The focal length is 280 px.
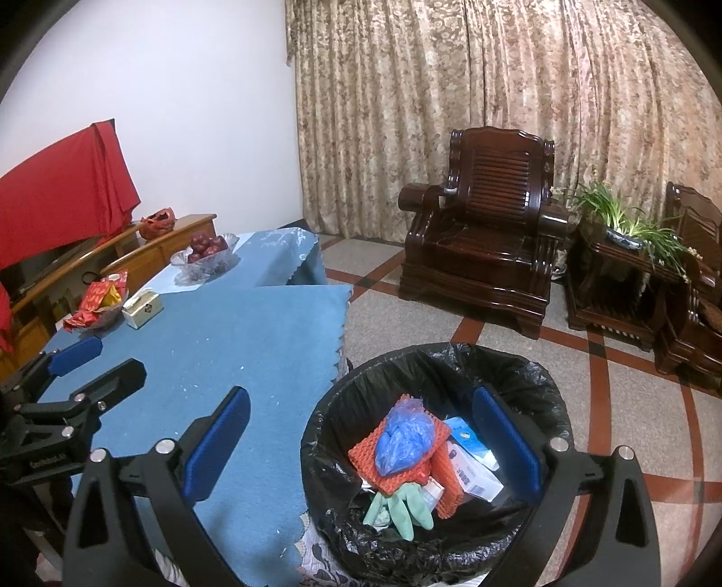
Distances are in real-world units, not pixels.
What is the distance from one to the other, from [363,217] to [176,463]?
2.546 metres

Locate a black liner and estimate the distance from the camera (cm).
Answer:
(433, 357), 42.7 cm

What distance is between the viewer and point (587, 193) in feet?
3.650

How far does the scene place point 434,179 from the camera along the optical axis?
194.4 centimetres

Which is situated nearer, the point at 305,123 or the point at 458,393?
the point at 458,393

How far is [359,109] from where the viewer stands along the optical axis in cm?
192.2

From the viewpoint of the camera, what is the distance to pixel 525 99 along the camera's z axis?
1206mm

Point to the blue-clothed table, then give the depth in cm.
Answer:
(253, 334), 55.3 cm

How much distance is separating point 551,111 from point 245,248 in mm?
2025

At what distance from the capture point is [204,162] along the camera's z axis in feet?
5.529

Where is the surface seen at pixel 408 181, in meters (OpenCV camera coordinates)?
(0.381, -1.035, 2.082)

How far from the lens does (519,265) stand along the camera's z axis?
1112 millimetres

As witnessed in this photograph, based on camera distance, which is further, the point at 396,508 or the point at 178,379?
the point at 178,379

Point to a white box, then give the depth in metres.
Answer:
[472,472], 0.304 metres

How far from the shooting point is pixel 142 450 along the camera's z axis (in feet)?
0.994

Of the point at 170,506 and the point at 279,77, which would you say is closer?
the point at 170,506

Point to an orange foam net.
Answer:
(406, 479)

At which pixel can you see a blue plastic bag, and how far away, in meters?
(404, 438), 0.346 meters

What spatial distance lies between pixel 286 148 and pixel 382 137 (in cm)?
98.0

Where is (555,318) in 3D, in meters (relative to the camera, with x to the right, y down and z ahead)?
(1.107, 0.058, 1.301)

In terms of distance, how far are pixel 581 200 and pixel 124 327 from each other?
7.236 feet

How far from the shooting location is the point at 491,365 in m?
0.392

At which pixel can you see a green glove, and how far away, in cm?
(400, 508), 30.8 cm
